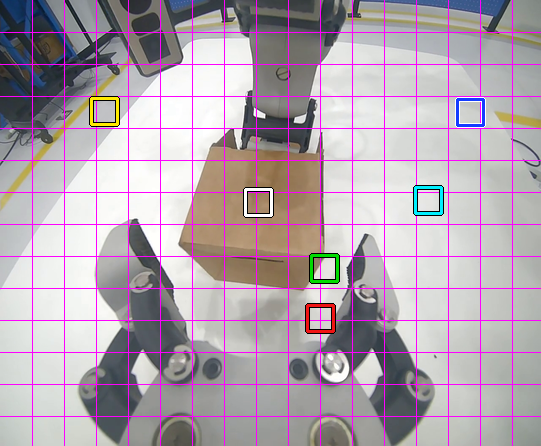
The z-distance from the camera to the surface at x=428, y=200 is 21.2 cm.
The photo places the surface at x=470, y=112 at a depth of 28.5 cm.
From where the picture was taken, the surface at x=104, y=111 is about 150.4 cm away.
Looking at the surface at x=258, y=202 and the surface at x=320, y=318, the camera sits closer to the surface at x=258, y=202.
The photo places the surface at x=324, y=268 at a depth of 18.2 cm.
